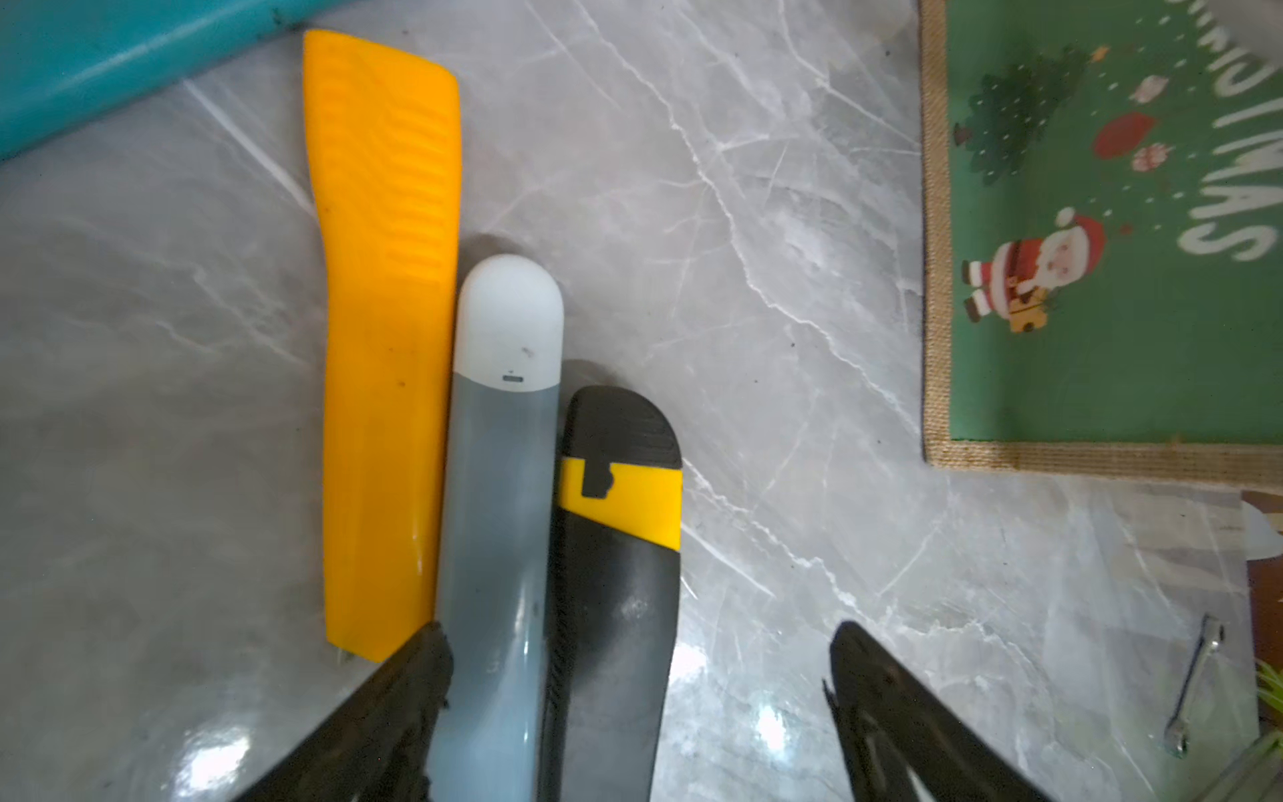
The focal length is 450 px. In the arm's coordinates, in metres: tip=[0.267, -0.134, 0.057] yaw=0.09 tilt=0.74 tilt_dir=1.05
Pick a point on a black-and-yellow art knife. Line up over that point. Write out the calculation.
Black-and-yellow art knife: at (610, 590)
Spot straight below the gripper: (585, 605)
Gap right in the picture ≈ 0.007 m
Gap up in the picture ≈ 0.003 m
Picture right, in the arm's axes = (cos(yaw), sin(yaw)) = (cos(0.09), sin(0.09)) = (0.996, 0.090)
Picture up, in the arm's axes = (-sin(yaw), cos(yaw)) = (-0.090, 0.996)
Move = gap right × picture right + gap up × picture up = 0.007 × (0.996, 0.090) + 0.003 × (-0.090, 0.996) = (0.007, 0.004) m
Target = tip + move = (0.267, -0.134) + (0.007, 0.004) = (0.274, -0.130) m
Distance to move = √(0.007² + 0.004²) = 0.008 m
Lined up to begin with (within 0.02 m)? 0.008 < 0.02, so yes
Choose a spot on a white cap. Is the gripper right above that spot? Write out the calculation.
White cap: at (510, 321)
Spot straight below the gripper: (585, 605)
Gap right in the picture ≈ -0.023 m
Gap up in the picture ≈ 0.071 m
Picture right, in the arm's axes = (cos(yaw), sin(yaw)) = (cos(0.09), sin(0.09)) = (0.996, 0.090)
Picture up, in the arm's axes = (-sin(yaw), cos(yaw)) = (-0.090, 0.996)
Move = gap right × picture right + gap up × picture up = -0.023 × (0.996, 0.090) + 0.071 × (-0.090, 0.996) = (-0.029, 0.069) m
Target = tip + move = (0.267, -0.134) + (-0.029, 0.069) = (0.238, -0.065) m
Distance to move = √((-0.029)² + 0.069²) = 0.075 m
Lined up (within 0.02 m)? 0.075 ≥ 0.02, so no
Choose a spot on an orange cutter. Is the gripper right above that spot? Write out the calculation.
Orange cutter: at (385, 348)
Spot straight below the gripper: (585, 605)
Gap right in the picture ≈ -0.051 m
Gap up in the picture ≈ 0.063 m
Picture right, in the arm's axes = (cos(yaw), sin(yaw)) = (cos(0.09), sin(0.09)) = (0.996, 0.090)
Picture up, in the arm's axes = (-sin(yaw), cos(yaw)) = (-0.090, 0.996)
Move = gap right × picture right + gap up × picture up = -0.051 × (0.996, 0.090) + 0.063 × (-0.090, 0.996) = (-0.056, 0.058) m
Target = tip + move = (0.267, -0.134) + (-0.056, 0.058) = (0.211, -0.076) m
Distance to move = √((-0.056)² + 0.058²) = 0.081 m
Lined up (within 0.02 m)? 0.081 ≥ 0.02, so no
